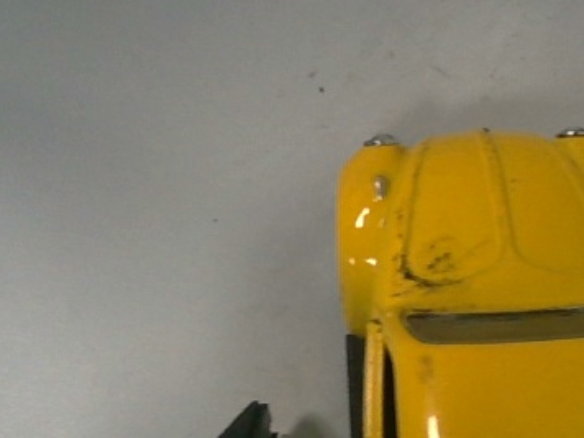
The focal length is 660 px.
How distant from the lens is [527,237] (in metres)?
0.087

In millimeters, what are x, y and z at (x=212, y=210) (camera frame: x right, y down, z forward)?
(-15, -1, 126)

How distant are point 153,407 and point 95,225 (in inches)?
1.44

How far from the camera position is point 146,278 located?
123 millimetres

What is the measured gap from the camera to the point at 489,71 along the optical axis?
0.429 ft

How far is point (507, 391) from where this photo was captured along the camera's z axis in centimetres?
7.1

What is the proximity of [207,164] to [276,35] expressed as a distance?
0.032 meters

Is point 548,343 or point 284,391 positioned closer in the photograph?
point 548,343

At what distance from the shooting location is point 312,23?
0.459ft

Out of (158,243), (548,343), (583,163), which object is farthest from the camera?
(158,243)

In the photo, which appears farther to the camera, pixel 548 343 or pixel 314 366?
pixel 314 366

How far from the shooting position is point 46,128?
0.138 meters

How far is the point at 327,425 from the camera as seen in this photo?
10.9cm

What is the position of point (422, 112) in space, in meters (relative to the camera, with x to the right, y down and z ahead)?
(0.026, -0.021, 0.129)

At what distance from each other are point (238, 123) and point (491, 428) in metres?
0.082

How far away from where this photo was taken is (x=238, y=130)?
132mm

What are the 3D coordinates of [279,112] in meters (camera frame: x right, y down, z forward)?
(-0.002, -0.021, 0.132)

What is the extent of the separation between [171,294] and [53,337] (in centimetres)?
2.2

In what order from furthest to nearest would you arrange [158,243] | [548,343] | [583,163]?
[158,243] → [583,163] → [548,343]

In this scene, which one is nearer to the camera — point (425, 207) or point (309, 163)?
point (425, 207)

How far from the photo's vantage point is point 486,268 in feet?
0.281

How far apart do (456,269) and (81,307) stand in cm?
7.1
